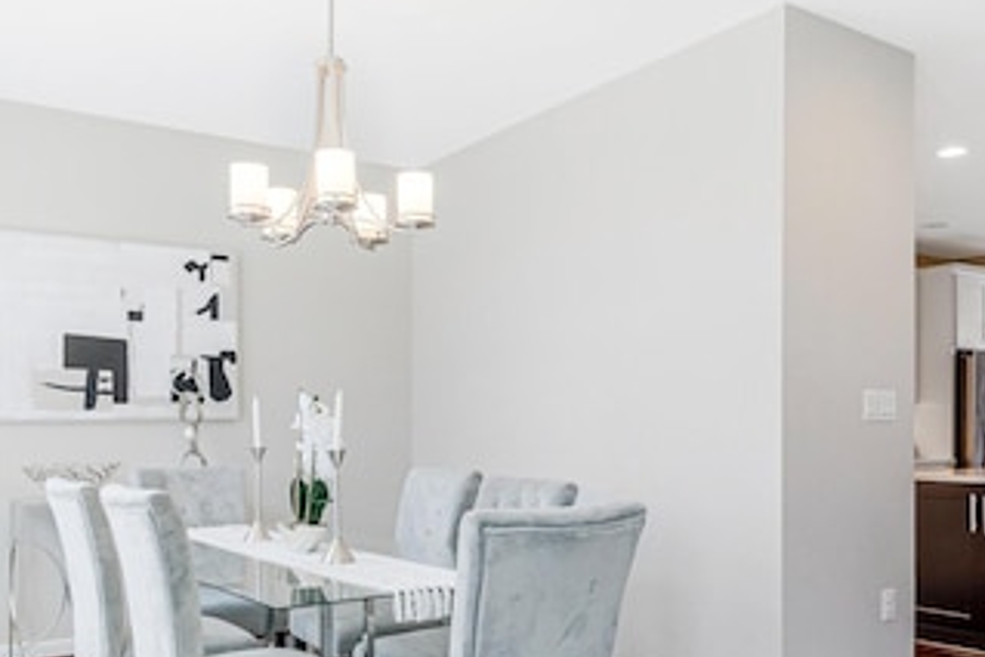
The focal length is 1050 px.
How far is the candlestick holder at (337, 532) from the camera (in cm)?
334.6
